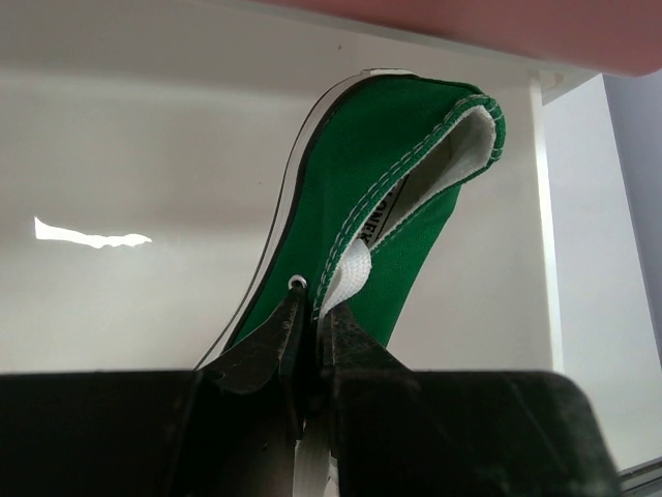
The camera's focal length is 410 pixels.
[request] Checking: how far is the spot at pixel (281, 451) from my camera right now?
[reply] 2.8 inches.
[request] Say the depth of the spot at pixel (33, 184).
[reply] 9.8 inches.
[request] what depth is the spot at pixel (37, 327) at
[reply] 9.5 inches.
